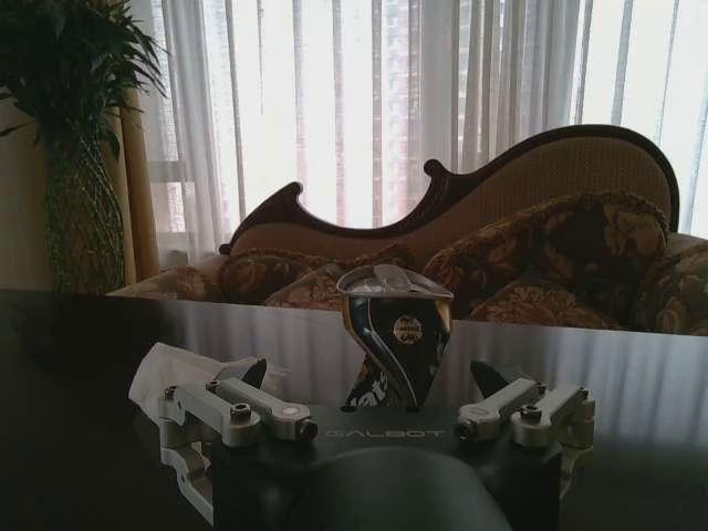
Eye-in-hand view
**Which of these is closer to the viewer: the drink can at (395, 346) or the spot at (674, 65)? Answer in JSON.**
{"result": "drink can at (395, 346)"}

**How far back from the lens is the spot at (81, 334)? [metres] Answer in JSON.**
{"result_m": 0.43}

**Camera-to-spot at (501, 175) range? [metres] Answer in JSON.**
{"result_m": 1.50}

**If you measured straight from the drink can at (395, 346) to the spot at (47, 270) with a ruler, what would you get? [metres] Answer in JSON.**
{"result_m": 2.92}

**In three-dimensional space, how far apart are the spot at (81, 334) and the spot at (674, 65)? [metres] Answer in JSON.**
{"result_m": 2.31}

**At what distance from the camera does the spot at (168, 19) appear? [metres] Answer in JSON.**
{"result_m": 2.29}

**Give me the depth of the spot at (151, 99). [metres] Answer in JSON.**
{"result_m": 2.41}

